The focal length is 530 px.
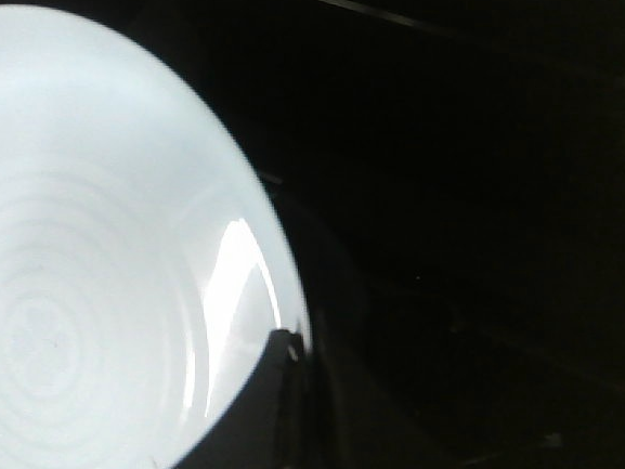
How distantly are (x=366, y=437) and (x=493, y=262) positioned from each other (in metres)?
0.128

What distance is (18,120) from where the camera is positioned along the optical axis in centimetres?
14.3

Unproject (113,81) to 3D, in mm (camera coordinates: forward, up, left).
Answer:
(136, 39, 51)

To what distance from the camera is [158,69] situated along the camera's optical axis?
132 millimetres

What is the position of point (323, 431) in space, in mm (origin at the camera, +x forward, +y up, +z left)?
(79, -29, -2)

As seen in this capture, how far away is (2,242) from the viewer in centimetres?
14.7

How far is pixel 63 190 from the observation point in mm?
144

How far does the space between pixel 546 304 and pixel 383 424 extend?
127 mm

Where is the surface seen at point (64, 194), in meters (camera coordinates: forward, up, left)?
(0.144, 0.011, 0.067)

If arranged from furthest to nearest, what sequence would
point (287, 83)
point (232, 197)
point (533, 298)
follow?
point (287, 83), point (533, 298), point (232, 197)

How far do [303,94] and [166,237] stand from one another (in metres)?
0.093

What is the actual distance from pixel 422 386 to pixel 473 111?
3.92 inches

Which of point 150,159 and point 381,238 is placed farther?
point 381,238

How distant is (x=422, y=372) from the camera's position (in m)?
0.186

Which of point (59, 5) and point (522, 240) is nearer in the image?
point (522, 240)

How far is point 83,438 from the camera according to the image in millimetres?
141

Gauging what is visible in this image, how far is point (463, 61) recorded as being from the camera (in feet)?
0.652

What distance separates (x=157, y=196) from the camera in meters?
0.138

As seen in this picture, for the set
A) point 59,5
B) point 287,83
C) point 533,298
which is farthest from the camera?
point 59,5

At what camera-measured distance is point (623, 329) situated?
0.179 metres

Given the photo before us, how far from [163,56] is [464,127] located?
4.88 inches

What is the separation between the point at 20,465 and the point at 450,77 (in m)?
0.185

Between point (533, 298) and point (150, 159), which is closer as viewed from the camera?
point (150, 159)
